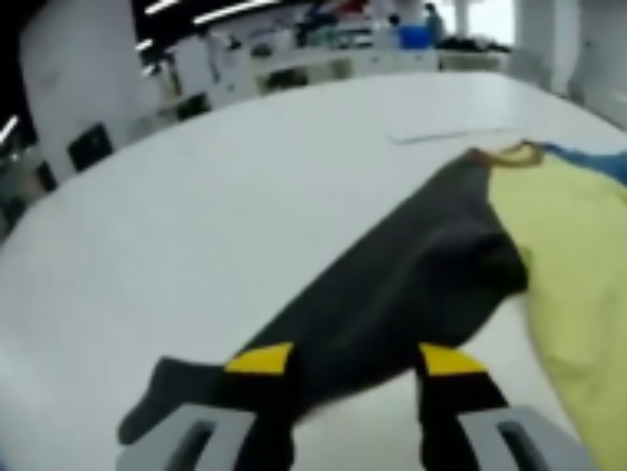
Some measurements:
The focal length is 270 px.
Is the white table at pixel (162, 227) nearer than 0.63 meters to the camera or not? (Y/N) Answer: Y.
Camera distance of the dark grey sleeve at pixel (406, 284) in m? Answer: 0.174 meters or so.
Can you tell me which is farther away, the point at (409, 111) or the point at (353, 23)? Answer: I think the point at (353, 23).
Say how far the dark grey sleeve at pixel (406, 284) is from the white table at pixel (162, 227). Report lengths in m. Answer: That's roughly 0.308 meters.
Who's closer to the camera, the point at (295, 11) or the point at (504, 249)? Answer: It looks like the point at (504, 249) is nearer.
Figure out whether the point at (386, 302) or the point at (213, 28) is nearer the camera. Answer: The point at (386, 302) is the nearer one.
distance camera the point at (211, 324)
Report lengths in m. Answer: Estimated at 0.196 meters.
